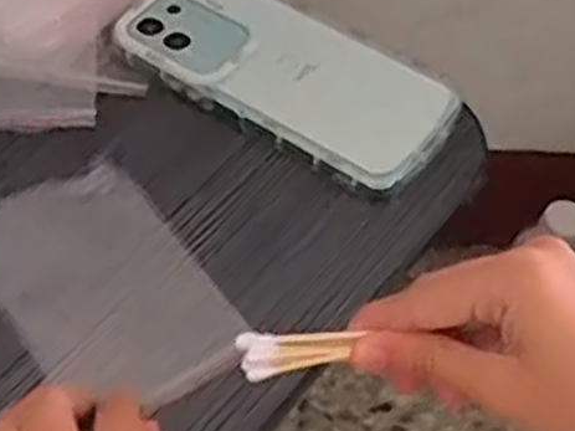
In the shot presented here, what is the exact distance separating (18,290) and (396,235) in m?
0.169

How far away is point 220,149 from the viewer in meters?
0.461

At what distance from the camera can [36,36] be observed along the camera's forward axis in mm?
478

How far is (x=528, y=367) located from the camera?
31.3 cm

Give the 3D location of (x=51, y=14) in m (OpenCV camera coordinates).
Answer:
(-0.116, -0.099, 0.483)

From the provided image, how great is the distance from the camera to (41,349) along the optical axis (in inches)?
15.42

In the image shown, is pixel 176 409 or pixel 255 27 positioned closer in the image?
pixel 176 409

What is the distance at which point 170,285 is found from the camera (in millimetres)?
408

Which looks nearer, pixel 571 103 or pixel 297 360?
pixel 297 360

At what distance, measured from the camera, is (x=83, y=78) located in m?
0.470

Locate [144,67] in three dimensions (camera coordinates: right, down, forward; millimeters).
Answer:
(-70, -72, 476)

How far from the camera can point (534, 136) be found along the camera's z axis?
87.4 centimetres

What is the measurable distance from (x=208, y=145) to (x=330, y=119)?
60 mm

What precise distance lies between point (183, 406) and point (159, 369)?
1.9cm

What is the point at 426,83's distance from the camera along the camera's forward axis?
0.465m

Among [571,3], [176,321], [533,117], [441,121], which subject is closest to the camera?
[176,321]

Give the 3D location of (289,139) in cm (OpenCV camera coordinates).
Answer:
(0.1, -3.5, 45.1)

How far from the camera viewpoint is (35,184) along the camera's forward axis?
44.3 centimetres

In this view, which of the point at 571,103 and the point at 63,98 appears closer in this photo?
the point at 63,98

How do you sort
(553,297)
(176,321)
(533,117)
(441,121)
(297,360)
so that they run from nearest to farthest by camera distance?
(553,297) < (297,360) < (176,321) < (441,121) < (533,117)

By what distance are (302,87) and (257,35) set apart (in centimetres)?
3.9

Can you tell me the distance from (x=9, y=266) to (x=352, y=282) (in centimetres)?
15.1
